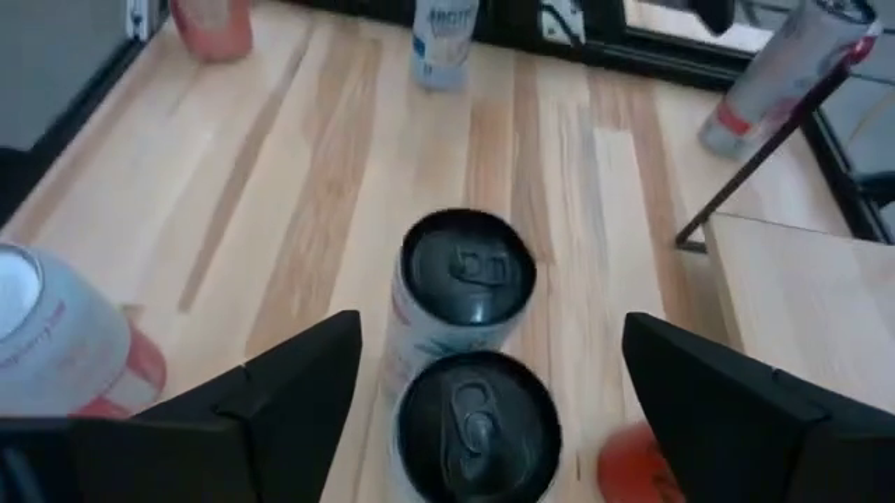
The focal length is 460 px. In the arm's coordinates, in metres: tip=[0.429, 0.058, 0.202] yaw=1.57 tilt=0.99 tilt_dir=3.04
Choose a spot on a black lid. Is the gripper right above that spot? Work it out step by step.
Black lid: at (480, 435)
Spot straight below the gripper: (463, 393)
Gap right in the picture ≈ 0.005 m
Gap up in the picture ≈ -0.013 m
Picture right, in the arm's axes = (cos(yaw), sin(yaw)) = (cos(1.57), sin(1.57)) = (0.001, 1.000)
Picture up, in the arm's axes = (-sin(yaw), cos(yaw)) = (-1.000, 0.001)
Move = gap right × picture right + gap up × picture up = 0.005 × (0.001, 1.000) + (-0.013) × (-1.000, 0.001) = (0.013, 0.005) m
New position = tip + move = (0.429, 0.058) + (0.013, 0.005) = (0.442, 0.063) m
Distance to move = √(0.013² + 0.005²) = 0.014 m
Lined up (within 0.02 m)? 0.014 < 0.02, so yes
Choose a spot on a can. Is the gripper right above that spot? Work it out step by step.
Can: at (464, 267)
Spot straight below the gripper: (463, 393)
Gap right in the picture ≈ 0.002 m
Gap up in the picture ≈ 0.051 m
Picture right, in the arm's axes = (cos(yaw), sin(yaw)) = (cos(1.57), sin(1.57)) = (0.001, 1.000)
Picture up, in the arm's axes = (-sin(yaw), cos(yaw)) = (-1.000, 0.001)
Move = gap right × picture right + gap up × picture up = 0.002 × (0.001, 1.000) + 0.051 × (-1.000, 0.001) = (-0.051, 0.002) m
New position = tip + move = (0.429, 0.058) + (-0.051, 0.002) = (0.378, 0.060) m
Distance to move = √((-0.051)² + 0.002²) = 0.051 m
Lined up (within 0.02 m)? 0.051 ≥ 0.02, so no
